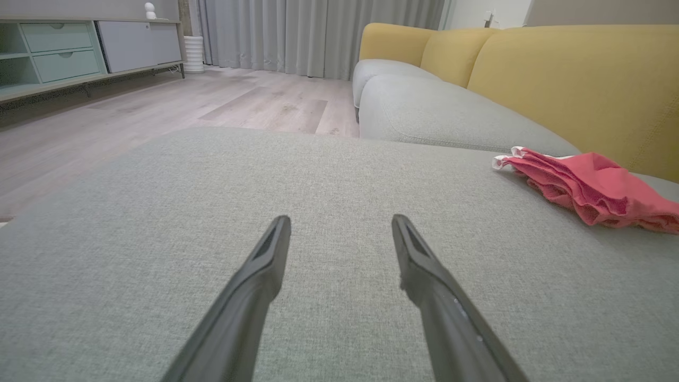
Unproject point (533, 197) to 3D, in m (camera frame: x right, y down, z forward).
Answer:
(0.230, -0.007, 0.301)

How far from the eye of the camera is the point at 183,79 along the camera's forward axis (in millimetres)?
2570

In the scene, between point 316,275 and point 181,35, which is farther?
point 181,35

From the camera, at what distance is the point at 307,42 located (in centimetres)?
334.4

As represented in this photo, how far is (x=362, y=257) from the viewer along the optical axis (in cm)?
20.6

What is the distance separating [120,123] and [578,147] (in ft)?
6.777

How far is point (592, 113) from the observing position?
0.717 meters

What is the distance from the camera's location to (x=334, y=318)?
0.165 metres

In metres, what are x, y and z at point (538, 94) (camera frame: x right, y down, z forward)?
(0.750, -0.411, 0.949)

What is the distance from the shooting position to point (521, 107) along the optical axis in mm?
1035

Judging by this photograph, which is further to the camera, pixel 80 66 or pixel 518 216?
pixel 80 66

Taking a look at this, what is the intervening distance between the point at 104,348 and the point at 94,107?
2161 millimetres

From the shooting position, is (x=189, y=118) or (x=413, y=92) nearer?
(x=413, y=92)

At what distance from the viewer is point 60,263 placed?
0.591 feet

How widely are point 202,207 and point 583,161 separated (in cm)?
40.3

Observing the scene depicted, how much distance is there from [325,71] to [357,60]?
0.443 metres

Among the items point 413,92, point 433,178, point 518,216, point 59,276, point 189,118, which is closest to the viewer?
point 59,276

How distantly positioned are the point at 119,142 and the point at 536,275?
1.609 m

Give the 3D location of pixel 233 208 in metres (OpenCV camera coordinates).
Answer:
(-0.098, 0.005, 0.242)

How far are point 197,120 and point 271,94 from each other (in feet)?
3.244

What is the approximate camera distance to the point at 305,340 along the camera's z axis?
15.4 centimetres

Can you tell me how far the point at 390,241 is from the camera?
0.221m

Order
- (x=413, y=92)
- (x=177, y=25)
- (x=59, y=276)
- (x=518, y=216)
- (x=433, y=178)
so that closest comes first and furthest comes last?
(x=59, y=276), (x=518, y=216), (x=433, y=178), (x=413, y=92), (x=177, y=25)
